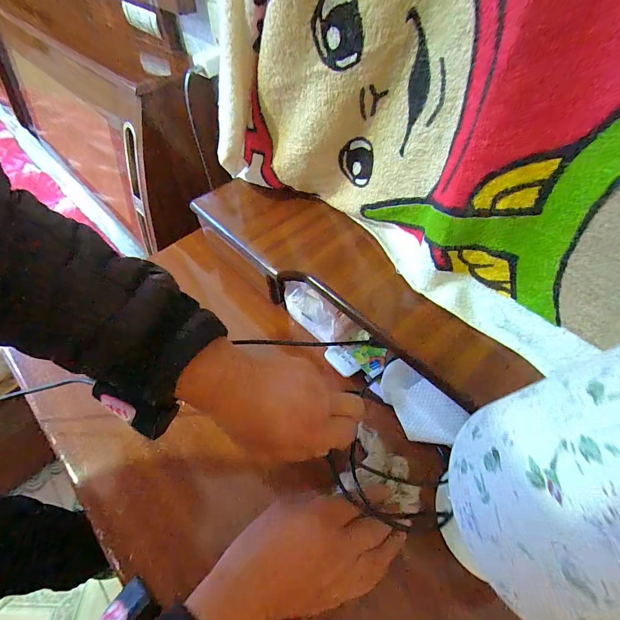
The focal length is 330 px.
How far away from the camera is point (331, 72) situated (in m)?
0.315

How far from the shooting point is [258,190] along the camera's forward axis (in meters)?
0.498

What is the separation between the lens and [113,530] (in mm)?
342

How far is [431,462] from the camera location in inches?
13.87

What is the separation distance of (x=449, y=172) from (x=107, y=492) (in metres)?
0.477

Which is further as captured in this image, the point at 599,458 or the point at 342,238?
the point at 342,238

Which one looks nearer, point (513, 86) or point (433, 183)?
point (513, 86)

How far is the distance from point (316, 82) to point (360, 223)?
173mm

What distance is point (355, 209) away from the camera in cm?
43.3

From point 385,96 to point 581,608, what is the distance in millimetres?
386

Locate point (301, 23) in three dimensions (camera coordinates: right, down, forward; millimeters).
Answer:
(-8, -254, 297)

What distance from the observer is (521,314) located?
0.324 meters

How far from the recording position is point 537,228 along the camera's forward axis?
28.0 cm

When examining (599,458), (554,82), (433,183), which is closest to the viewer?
(599,458)

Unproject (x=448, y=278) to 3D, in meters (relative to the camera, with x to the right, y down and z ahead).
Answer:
(0.146, -0.033, 0.354)

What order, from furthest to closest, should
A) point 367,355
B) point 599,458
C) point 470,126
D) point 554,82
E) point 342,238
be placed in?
point 342,238 > point 367,355 > point 470,126 > point 554,82 > point 599,458

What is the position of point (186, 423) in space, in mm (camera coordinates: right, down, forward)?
(-150, 138, 407)

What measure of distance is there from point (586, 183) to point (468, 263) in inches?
4.37

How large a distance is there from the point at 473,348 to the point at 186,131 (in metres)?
0.535

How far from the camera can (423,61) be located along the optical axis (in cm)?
28.2

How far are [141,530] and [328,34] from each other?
508 millimetres

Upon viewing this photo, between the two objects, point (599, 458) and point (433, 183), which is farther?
point (433, 183)

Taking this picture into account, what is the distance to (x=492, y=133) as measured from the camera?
0.838ft
